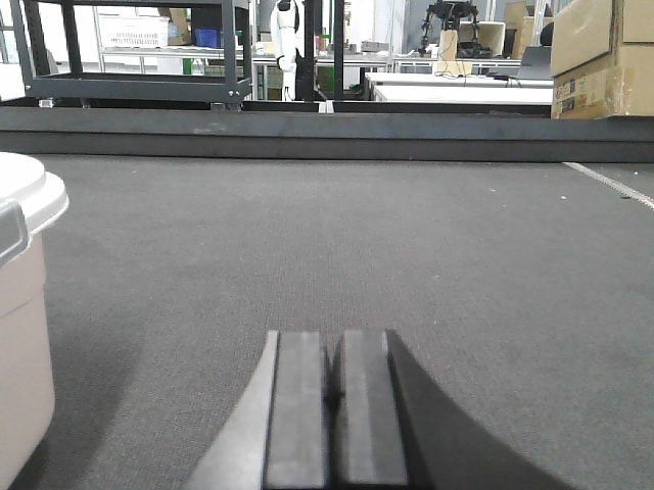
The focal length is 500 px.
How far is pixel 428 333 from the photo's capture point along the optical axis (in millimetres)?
399

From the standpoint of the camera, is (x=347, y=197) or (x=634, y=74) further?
(x=634, y=74)

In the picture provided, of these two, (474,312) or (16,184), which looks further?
(474,312)

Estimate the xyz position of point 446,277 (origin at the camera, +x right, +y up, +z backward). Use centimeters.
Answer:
(11.6, -4.8, -49.1)

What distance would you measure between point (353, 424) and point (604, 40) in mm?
1029

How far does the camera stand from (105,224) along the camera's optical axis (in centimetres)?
61.9

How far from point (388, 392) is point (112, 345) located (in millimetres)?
342

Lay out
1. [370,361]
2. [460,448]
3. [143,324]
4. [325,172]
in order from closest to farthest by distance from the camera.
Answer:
[460,448]
[370,361]
[143,324]
[325,172]

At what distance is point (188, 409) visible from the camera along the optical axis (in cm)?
31.3

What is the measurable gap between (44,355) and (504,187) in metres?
0.672

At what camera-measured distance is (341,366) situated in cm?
9.7

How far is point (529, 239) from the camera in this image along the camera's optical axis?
0.582 meters

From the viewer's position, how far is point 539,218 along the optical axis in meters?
0.647

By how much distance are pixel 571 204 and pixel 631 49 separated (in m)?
0.365

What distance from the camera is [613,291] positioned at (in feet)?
1.524

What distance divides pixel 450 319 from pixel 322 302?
0.108 m

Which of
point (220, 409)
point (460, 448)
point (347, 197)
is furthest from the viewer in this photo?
point (347, 197)

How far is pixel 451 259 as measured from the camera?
20.80 inches

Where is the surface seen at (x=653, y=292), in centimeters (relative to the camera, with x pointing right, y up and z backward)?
(29.5, -5.8, -46.1)

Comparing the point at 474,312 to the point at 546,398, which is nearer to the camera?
the point at 546,398

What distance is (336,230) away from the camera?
604mm

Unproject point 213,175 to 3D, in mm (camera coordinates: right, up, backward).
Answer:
(-190, 89, -845)

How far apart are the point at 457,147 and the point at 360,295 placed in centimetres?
55.5
